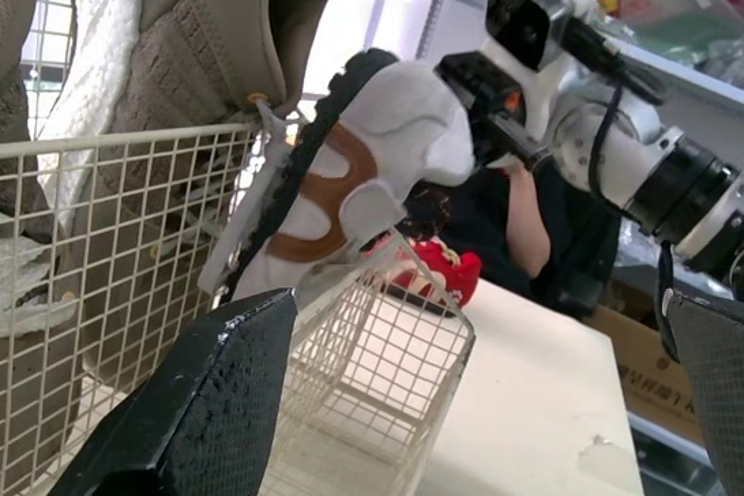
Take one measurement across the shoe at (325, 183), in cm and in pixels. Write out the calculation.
Actual span ≈ 10.0 cm
Edge pixels: (252, 242), (448, 88)
Apparent span = √((448 - 252)² + (242 - 88)²) = 249 px
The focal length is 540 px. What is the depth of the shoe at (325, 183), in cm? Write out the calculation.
Depth = focal length · actual span / apparent span = 540 · 10.0 / 249 = 21.7 cm
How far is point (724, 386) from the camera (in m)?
0.081
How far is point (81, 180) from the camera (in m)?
0.190
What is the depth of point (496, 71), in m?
0.268
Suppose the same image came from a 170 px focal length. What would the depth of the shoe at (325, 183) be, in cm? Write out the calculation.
Depth = focal length · actual span / apparent span = 170 · 10.0 / 249 = 6.8 cm
